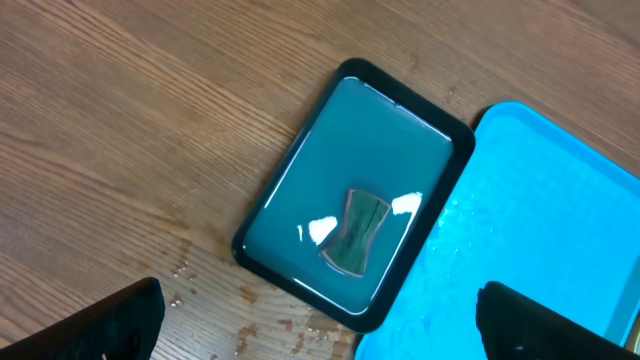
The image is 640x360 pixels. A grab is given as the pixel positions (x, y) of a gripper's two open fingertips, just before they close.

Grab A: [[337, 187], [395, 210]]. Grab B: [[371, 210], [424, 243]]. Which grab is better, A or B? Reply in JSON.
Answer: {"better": "A", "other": "finger_hits_object"}

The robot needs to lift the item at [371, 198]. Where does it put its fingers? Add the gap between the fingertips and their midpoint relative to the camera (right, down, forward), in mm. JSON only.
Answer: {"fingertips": [[342, 181], [383, 243]], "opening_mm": 89, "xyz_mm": [50, 38, 391]}

